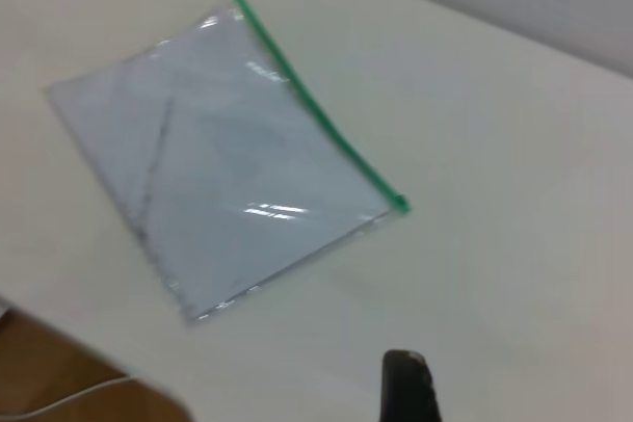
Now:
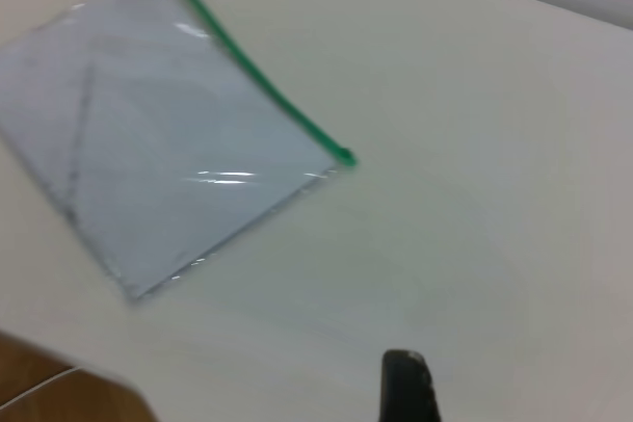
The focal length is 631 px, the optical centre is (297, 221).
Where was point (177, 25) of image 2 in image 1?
[252, 67]
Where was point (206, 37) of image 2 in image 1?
[278, 80]
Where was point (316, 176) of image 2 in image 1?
[371, 219]
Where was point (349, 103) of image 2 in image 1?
[408, 152]
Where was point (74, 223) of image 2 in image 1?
[143, 243]
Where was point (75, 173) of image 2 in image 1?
[148, 196]
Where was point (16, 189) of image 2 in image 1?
[94, 206]
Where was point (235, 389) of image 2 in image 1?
[276, 414]
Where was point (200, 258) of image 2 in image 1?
[255, 285]
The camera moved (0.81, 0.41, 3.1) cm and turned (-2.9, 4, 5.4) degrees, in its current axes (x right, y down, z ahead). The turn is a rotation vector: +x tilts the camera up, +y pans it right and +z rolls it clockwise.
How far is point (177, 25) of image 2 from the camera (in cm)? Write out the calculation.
Same point in image 1: (252, 67)
Lens distortion: small
Without the rotation = (252, 67) rotated by (2.9, -4, -5.4) degrees = (190, 38)
Disparity in x = 190 - 177 = 13 px
Pixels from centre = 190 - 297 = -107 px
Depth = (focal length * move right - pixels from centre * move ahead) / disparity = (631 * 0.81 - (-107) * 3.1) / 13 = (511.11 - (-331.7)) / 13 = 842.81 / 13 = 64.8 cm
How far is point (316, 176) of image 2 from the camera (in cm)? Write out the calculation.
Same point in image 1: (371, 219)
Lens distortion: small
Without the rotation = (371, 219) rotated by (2.9, -4, -5.4) degrees = (325, 182)
Disparity in x = 325 - 316 = 9 px, too small to triangulate
Estimated depth: about 57.2 cm
